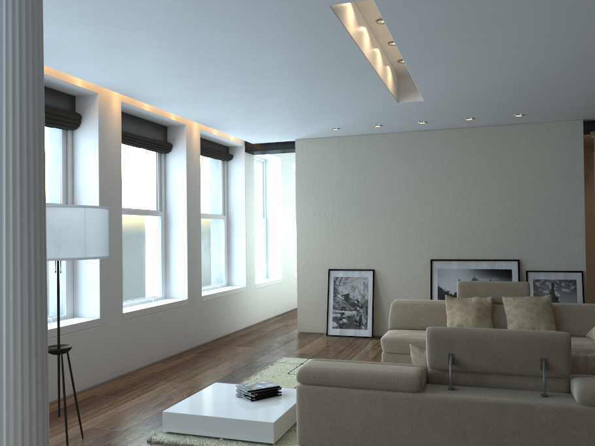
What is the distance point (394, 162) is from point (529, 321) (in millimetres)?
3195

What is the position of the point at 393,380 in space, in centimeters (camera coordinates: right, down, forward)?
(55, 91, 336)

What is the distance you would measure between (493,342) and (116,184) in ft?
14.4

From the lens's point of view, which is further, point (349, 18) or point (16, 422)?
point (349, 18)

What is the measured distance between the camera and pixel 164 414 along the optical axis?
436 centimetres

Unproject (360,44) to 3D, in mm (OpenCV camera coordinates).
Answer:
(509, -1441, 4703)

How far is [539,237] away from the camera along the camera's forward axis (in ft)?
26.0

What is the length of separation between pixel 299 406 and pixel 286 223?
807cm

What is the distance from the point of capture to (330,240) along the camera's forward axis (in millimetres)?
8826

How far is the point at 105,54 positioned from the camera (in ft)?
15.4

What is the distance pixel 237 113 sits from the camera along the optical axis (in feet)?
23.2

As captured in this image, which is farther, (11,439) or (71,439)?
(71,439)

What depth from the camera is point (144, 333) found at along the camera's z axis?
671 centimetres

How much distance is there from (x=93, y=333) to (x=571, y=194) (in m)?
6.22

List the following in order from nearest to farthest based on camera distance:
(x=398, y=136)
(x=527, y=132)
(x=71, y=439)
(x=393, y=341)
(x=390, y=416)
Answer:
1. (x=390, y=416)
2. (x=71, y=439)
3. (x=393, y=341)
4. (x=527, y=132)
5. (x=398, y=136)

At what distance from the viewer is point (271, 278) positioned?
37.1ft

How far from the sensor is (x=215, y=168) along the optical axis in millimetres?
9406

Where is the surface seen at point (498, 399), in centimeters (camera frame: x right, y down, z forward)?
(110, 97, 320)

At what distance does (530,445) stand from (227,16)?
3220 mm

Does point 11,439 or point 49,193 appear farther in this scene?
point 49,193

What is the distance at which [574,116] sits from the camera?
7565 millimetres

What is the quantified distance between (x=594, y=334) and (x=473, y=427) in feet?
11.1

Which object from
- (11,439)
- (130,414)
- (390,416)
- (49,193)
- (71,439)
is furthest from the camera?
(49,193)
